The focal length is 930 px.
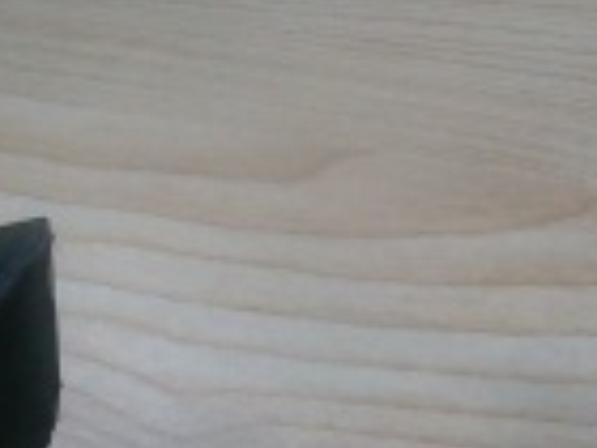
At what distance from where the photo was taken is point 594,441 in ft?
0.459

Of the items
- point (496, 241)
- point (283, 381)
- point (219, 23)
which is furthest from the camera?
point (219, 23)

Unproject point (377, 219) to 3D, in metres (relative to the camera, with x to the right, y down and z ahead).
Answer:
(0.015, -0.001, 0.178)

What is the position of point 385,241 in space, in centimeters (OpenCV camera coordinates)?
(1.6, 0.3, 17.4)

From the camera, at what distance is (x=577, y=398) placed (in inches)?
5.74

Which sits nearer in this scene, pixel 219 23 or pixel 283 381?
pixel 283 381

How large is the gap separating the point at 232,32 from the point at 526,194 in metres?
0.089

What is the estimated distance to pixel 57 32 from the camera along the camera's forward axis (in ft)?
0.774

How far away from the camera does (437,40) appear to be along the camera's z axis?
222mm

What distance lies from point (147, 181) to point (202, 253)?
2.5 cm

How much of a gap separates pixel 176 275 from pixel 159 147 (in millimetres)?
39

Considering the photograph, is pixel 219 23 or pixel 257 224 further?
pixel 219 23

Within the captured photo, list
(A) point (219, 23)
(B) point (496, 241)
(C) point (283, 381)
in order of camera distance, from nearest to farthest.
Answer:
(C) point (283, 381), (B) point (496, 241), (A) point (219, 23)

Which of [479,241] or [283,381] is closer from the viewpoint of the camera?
[283,381]

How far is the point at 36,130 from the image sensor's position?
206 millimetres

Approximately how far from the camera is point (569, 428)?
142mm

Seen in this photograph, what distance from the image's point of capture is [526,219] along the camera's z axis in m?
0.176

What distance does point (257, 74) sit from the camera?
0.711 ft

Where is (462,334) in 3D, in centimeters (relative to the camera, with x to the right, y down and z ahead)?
(2.8, 1.9, 15.7)

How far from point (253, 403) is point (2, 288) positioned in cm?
7.3

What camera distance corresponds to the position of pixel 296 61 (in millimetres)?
220

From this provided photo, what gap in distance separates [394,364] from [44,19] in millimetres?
142

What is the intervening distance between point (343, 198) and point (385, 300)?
2.8 centimetres
